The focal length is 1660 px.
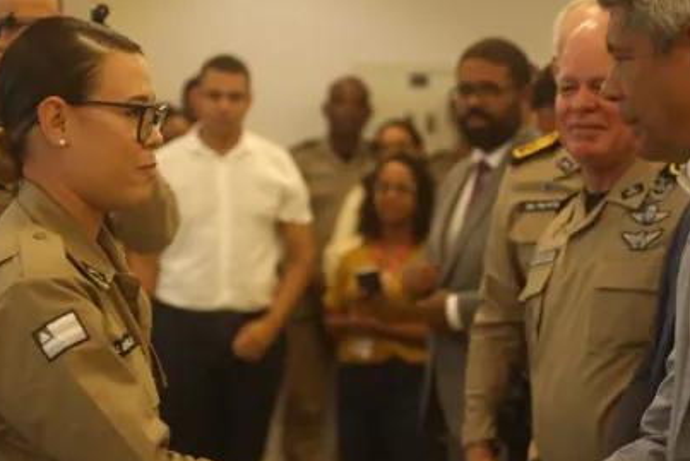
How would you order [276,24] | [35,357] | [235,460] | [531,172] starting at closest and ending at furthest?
[35,357] < [531,172] < [235,460] < [276,24]

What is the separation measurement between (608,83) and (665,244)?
0.75m

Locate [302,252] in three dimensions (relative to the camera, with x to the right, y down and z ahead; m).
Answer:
(-0.15, 0.08, 5.88)

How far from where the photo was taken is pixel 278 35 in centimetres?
748

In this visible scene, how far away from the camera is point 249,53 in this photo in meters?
7.47

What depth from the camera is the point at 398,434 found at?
576cm

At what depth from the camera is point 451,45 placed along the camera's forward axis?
24.7 feet

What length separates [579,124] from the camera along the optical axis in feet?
10.5

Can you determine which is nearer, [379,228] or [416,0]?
[379,228]

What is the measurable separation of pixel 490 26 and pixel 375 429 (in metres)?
2.39

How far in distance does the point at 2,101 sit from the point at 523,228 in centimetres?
148

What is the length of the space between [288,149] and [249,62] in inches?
18.5

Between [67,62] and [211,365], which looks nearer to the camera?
[67,62]

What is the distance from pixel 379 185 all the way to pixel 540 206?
2.35 metres

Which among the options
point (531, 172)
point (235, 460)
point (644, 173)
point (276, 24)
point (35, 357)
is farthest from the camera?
point (276, 24)

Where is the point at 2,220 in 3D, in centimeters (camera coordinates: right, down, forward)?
(-49, -1, 236)

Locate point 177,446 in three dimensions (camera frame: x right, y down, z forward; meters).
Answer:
(-0.55, 0.71, 5.48)

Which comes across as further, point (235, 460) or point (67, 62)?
point (235, 460)

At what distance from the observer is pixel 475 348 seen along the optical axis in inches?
144

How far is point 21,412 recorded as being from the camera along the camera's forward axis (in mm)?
2187

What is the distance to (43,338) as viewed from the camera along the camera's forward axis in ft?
7.18

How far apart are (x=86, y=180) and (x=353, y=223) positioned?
3964 mm

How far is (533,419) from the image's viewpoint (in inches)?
128
